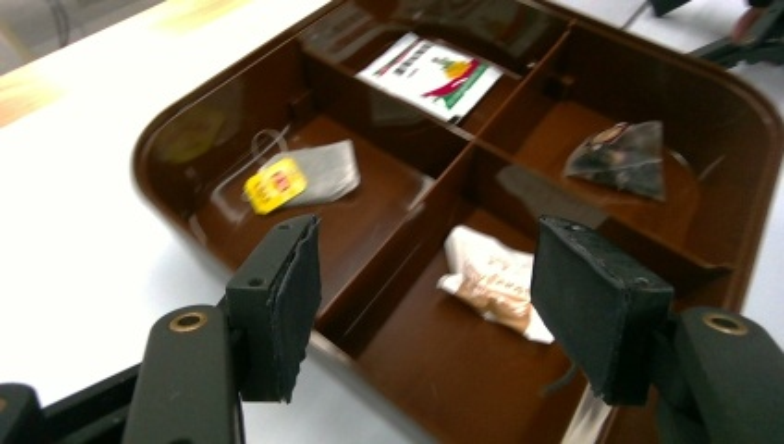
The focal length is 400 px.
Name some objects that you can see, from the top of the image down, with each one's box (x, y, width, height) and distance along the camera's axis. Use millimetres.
1. brown plastic divided tray: [133, 0, 649, 442]; 192 mm
2. tea bag: [564, 120, 102, 82]; 237 mm
3. tea bag: [264, 141, 97, 66]; 243 mm
4. white seasoning packet: [438, 226, 117, 118]; 208 mm

